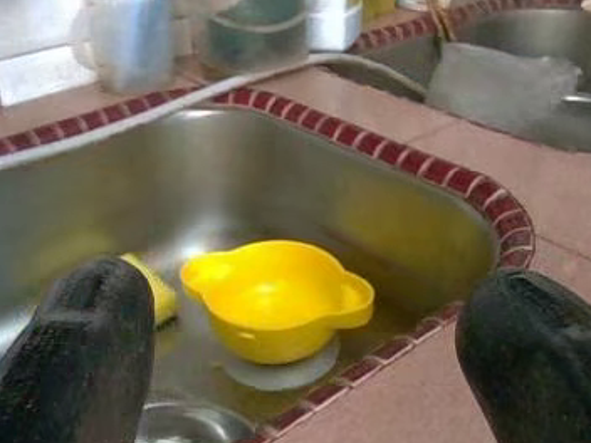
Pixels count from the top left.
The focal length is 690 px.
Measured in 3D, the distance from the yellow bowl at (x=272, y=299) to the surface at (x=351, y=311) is 74 millimetres.
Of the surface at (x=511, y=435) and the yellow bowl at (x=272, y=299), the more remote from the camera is the yellow bowl at (x=272, y=299).
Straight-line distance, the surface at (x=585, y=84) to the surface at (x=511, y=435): 808 millimetres.
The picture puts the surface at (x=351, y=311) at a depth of 450 millimetres.
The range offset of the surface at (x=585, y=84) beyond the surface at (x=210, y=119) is 262 millimetres.
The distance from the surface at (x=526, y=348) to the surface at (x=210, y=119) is 483 millimetres.
